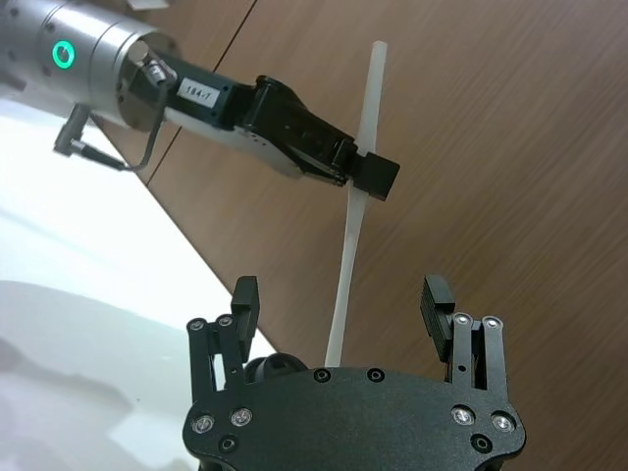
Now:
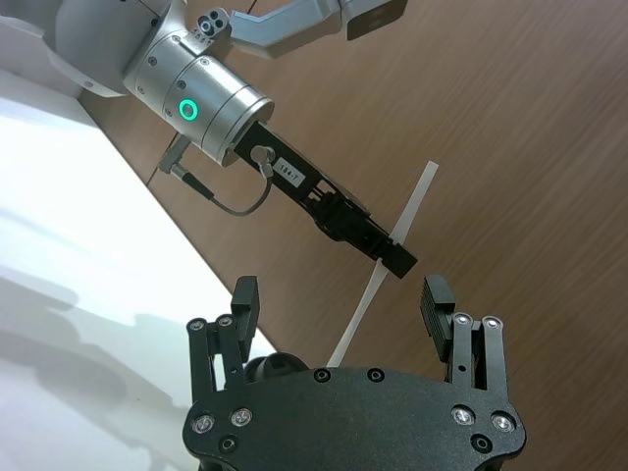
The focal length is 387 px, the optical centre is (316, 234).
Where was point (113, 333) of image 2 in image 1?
[112, 334]
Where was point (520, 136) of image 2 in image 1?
[520, 137]
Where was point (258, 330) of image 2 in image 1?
[258, 330]
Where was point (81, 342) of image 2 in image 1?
[81, 344]
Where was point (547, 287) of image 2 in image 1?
[547, 288]
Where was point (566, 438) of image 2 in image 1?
[566, 438]
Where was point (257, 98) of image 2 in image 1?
moved
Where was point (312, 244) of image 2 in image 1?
[312, 244]
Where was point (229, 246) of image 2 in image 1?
[228, 246]
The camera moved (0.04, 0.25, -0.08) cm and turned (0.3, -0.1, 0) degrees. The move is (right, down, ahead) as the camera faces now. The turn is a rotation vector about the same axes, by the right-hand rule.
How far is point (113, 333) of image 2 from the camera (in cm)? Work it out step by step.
In image 1: (112, 334)
Lens distortion: small
With the camera's turn undone = (112, 334) rotated by (-0.3, 0.1, 0) degrees = (113, 336)
Parallax in y = 336 - 333 = 3 px, too small to triangulate
Depth by eye ~ 39.3 cm
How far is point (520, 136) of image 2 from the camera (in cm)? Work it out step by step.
In image 1: (520, 137)
Lens distortion: small
With the camera's turn undone = (520, 137) rotated by (-0.3, 0.1, 0) degrees = (521, 139)
Parallax in y = 139 - 136 = 3 px, too small to triangulate
Depth by eye ~ 42.0 cm
